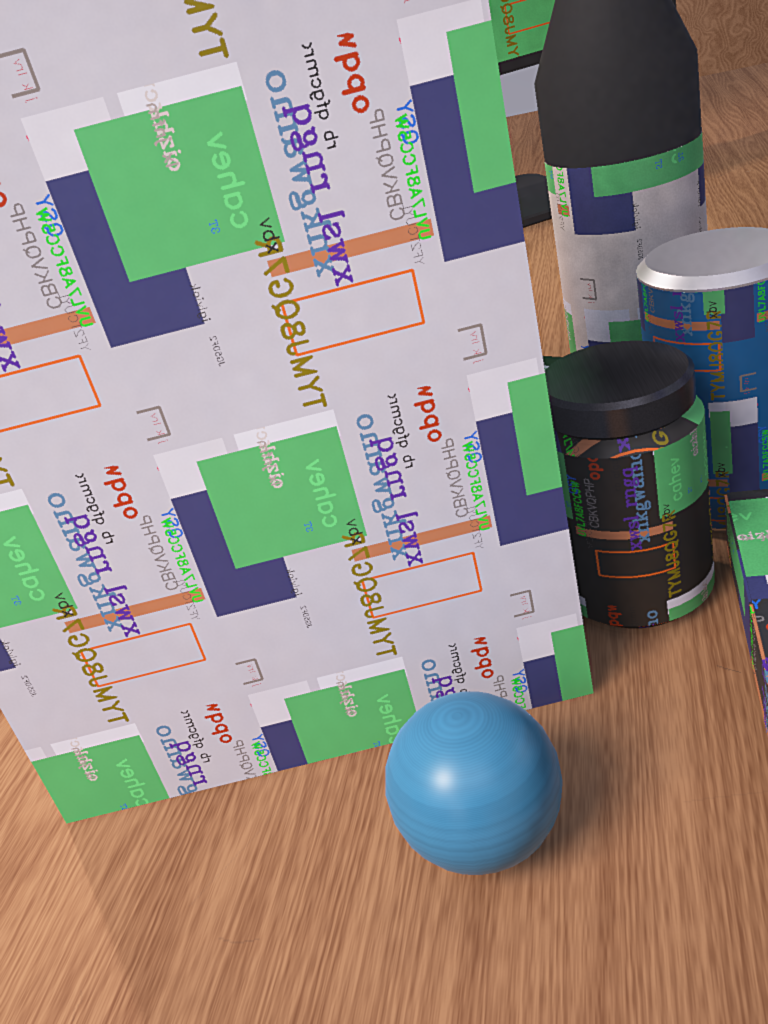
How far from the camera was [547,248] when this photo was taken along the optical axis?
2.795 ft

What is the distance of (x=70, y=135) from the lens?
0.25 m

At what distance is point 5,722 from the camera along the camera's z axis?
436 mm

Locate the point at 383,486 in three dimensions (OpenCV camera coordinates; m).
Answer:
(0.000, -0.008, 0.313)

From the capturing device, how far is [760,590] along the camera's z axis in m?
0.35

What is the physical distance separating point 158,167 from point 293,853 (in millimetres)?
227

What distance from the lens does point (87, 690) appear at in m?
0.34

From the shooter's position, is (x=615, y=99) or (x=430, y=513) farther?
(x=615, y=99)

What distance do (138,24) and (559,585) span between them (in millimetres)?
218

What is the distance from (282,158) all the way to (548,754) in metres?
0.19

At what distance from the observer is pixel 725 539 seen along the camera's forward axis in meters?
0.43

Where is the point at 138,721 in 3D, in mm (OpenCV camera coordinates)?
(-90, 77, 350)

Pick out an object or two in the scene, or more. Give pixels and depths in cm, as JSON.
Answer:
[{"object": "ball", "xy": [473, 783], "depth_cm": 27.9}]

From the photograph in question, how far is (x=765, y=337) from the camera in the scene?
1.255ft

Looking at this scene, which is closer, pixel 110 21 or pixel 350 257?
pixel 110 21

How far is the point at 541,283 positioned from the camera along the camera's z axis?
777mm

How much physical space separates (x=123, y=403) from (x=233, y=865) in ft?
0.54

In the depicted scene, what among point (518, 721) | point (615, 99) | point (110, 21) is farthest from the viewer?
point (615, 99)
